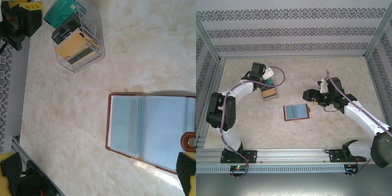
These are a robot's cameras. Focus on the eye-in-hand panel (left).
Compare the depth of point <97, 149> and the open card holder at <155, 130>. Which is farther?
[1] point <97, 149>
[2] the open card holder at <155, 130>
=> 1
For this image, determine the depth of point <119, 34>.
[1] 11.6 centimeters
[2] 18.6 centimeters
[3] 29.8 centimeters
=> 3
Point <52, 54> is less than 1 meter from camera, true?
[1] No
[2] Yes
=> 2
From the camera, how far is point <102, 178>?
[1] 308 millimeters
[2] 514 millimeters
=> 1
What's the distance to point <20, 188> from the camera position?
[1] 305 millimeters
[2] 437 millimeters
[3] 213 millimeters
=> 2
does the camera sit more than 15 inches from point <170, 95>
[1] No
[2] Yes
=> 1
